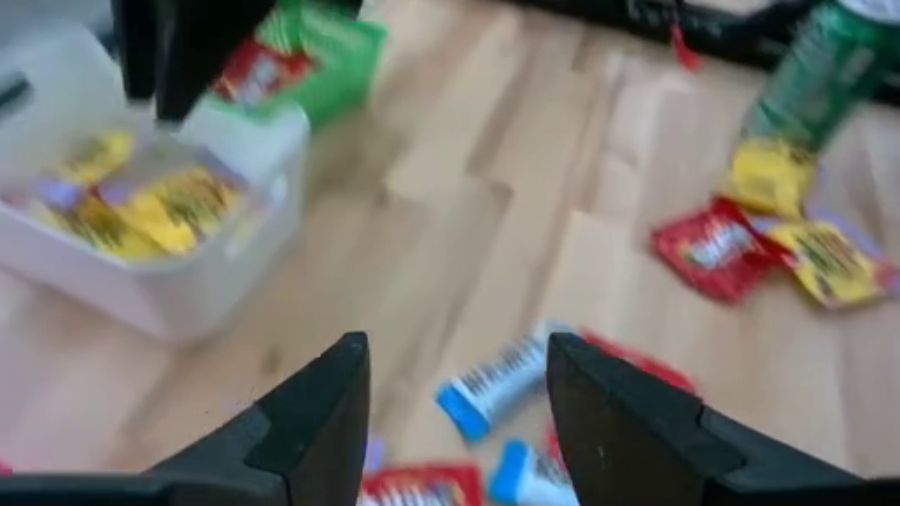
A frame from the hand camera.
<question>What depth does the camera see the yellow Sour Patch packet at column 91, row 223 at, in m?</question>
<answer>roughly 0.335 meters</answer>
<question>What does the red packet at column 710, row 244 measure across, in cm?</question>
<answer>roughly 6.2 centimeters</answer>
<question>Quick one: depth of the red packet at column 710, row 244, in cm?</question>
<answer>roughly 37.7 centimeters</answer>
